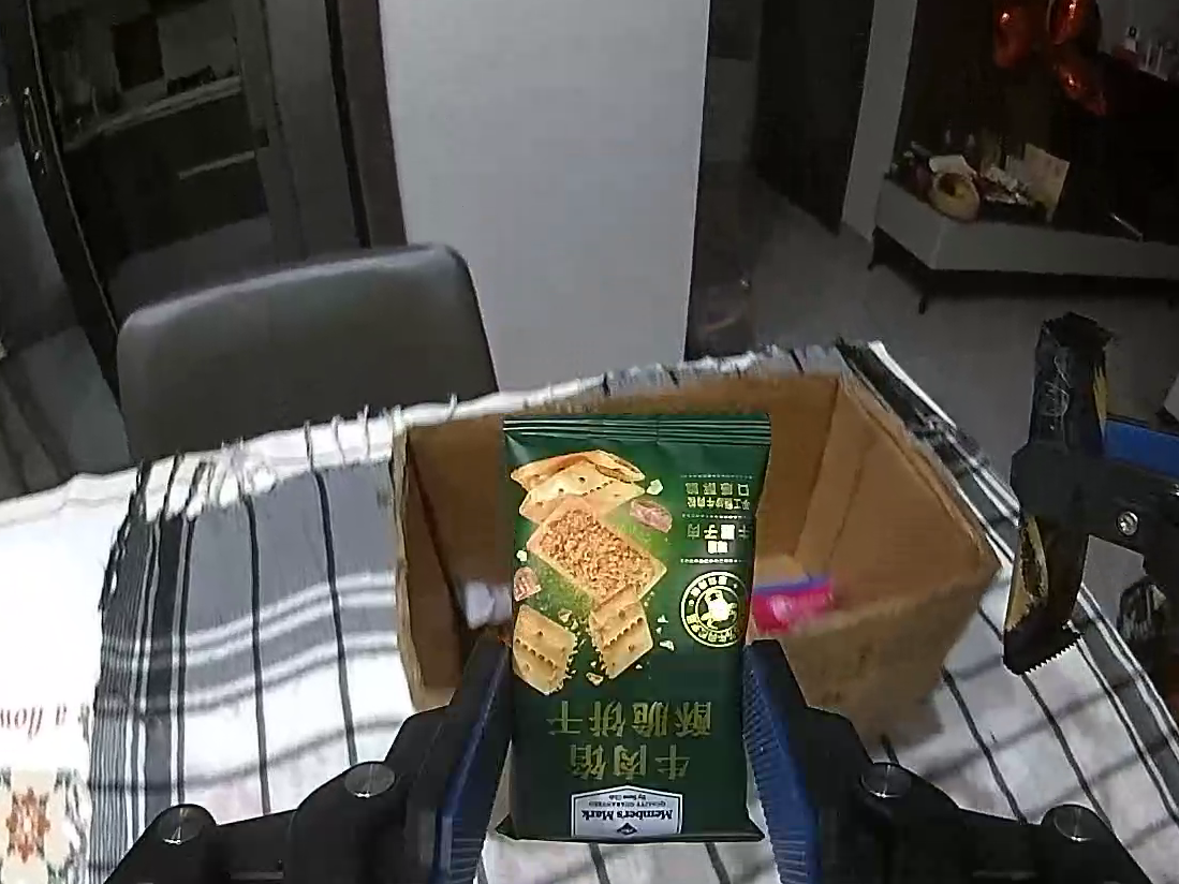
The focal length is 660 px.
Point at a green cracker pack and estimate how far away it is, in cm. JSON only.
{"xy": [631, 509], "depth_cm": 12.0}
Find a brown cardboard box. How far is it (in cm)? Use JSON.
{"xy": [857, 503], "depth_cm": 34.6}
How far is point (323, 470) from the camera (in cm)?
48.7
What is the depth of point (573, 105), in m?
1.063
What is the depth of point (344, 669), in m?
0.365
